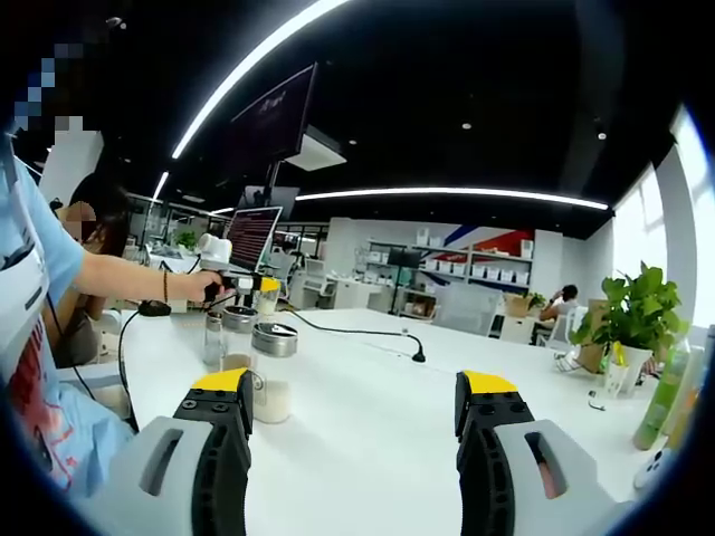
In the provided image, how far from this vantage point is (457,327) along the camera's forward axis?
1.47 meters

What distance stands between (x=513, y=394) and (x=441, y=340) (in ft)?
2.77

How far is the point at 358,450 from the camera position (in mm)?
209

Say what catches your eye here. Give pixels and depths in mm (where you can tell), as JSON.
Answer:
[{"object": "round tin", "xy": [275, 338], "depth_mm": 227}, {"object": "green bottle", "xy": [667, 400]}, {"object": "small glass bottle", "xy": [212, 341]}, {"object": "black cable", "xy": [358, 332]}, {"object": "plant", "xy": [637, 318]}, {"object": "white table", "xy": [369, 413], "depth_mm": 297}]

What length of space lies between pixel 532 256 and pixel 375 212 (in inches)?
154.09

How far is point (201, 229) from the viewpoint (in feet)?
14.64

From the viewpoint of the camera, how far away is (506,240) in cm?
438.8

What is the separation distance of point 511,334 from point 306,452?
109.37 inches

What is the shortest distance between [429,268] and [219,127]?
504.3cm

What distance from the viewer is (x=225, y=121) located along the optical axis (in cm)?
238.5

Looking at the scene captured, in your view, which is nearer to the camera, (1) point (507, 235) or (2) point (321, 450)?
(2) point (321, 450)

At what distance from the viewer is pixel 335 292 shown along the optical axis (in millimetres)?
3887

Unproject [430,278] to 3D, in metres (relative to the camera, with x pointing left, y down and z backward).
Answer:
(-1.752, 0.269, -5.289)

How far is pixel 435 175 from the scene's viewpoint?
11.855 ft

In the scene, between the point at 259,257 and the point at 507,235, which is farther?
the point at 507,235

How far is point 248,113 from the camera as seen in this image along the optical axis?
750mm

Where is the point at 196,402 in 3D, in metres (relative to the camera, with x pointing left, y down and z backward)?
(0.064, 0.054, -0.066)

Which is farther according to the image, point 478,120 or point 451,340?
point 478,120
